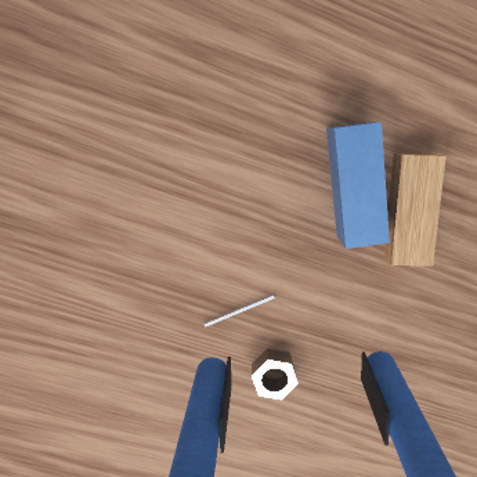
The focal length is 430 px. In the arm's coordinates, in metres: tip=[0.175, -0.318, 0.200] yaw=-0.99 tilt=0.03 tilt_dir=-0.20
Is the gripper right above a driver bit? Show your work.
Driver bit: pixel (239, 310)
Where the gripper would land: (272, 225)
Gap right in the picture ≈ -0.031 m
Gap up in the picture ≈ -0.078 m
Picture right, in the arm's axes = (cos(yaw), sin(yaw)) = (cos(-0.99), sin(-0.99)) = (0.549, -0.836)
Picture up, in the arm's axes = (-sin(yaw), cos(yaw)) = (0.836, 0.549)
Move = gap right × picture right + gap up × picture up = -0.031 × (0.549, -0.836) + (-0.078) × (0.836, 0.549) = (-0.082, -0.017) m
Goal = tip + move = (0.175, -0.318) + (-0.082, -0.017) = (0.093, -0.335) m
Length of the move = √((-0.082)² + (-0.017)²) = 0.084 m
Lined up (within 0.02 m)? 0.084 ≥ 0.02, so no
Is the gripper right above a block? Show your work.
Block: pixel (358, 184)
Where the gripper would land: (272, 225)
Gap right in the picture ≈ 0.067 m
Gap up in the picture ≈ 0.041 m
Picture right, in the arm's axes = (cos(yaw), sin(yaw)) = (cos(-0.99), sin(-0.99)) = (0.549, -0.836)
Picture up, in the arm's axes = (-sin(yaw), cos(yaw)) = (0.836, 0.549)
Move = gap right × picture right + gap up × picture up = 0.067 × (0.549, -0.836) + 0.041 × (0.836, 0.549) = (0.071, -0.034) m
Goal = tip + move = (0.175, -0.318) + (0.071, -0.034) = (0.246, -0.352) m
Length of the move = √(0.071² + (-0.034)²) = 0.079 m
Lined up (within 0.02 m)? 0.079 ≥ 0.02, so no
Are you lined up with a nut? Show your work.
Nut: pixel (274, 385)
Where the gripper would land: (272, 225)
Gap right in the picture ≈ -0.001 m
Gap up in the picture ≈ -0.154 m
Picture right, in the arm's axes = (cos(yaw), sin(yaw)) = (cos(-0.99), sin(-0.99)) = (0.549, -0.836)
Picture up, in the arm's axes = (-sin(yaw), cos(yaw)) = (0.836, 0.549)
Move = gap right × picture right + gap up × picture up = -0.001 × (0.549, -0.836) + (-0.154) × (0.836, 0.549) = (-0.129, -0.084) m
Goal = tip + move = (0.175, -0.318) + (-0.129, -0.084) = (0.046, -0.402) m
Length of the move = √((-0.129)² + (-0.084)²) = 0.154 m
Lined up (within 0.02 m)? 0.154 ≥ 0.02, so no
